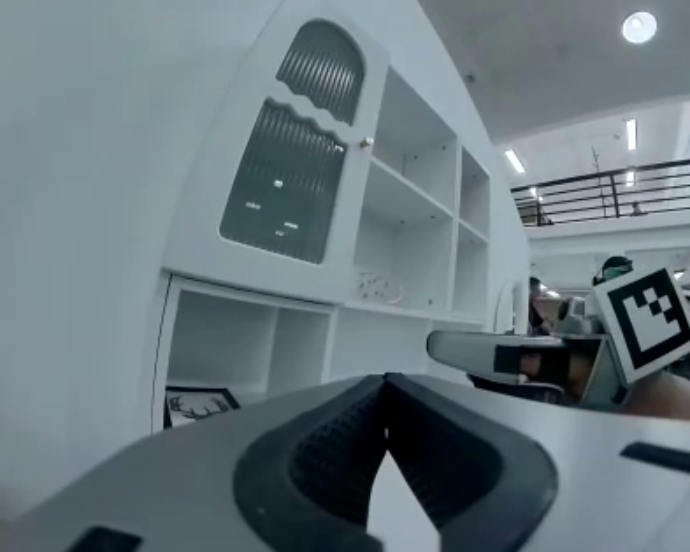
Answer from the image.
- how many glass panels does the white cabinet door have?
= two
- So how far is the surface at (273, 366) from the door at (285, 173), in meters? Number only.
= 0.45
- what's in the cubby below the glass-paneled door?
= a black-framed picture
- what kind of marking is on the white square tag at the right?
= a black and white blocky marker pattern
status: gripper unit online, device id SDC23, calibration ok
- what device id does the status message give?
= SDC23
